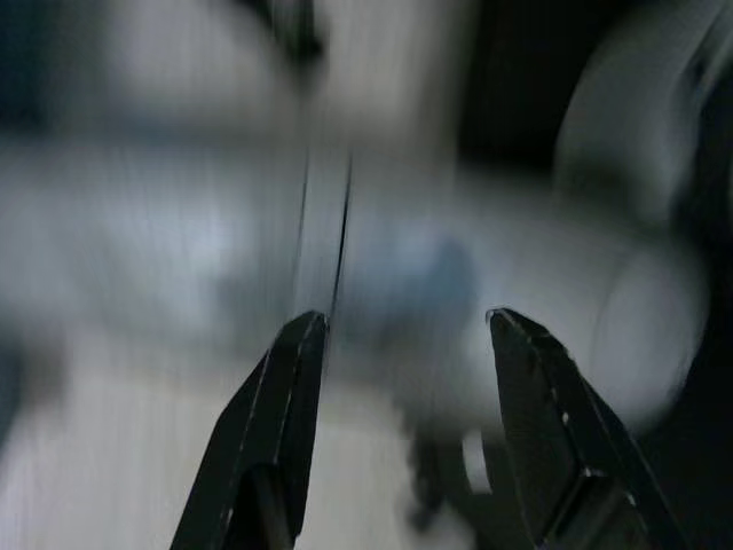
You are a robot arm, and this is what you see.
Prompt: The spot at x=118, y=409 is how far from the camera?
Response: I'd say 50.0 centimeters.

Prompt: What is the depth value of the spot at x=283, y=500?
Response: The depth is 7.5 centimeters.

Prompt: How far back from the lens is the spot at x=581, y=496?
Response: That's 7.1 centimeters.

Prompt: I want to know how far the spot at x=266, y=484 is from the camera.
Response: The depth is 7.0 centimeters.

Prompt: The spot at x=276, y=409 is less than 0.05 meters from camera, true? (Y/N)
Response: N

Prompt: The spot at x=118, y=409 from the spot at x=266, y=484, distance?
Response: The distance is about 51.0 centimeters.

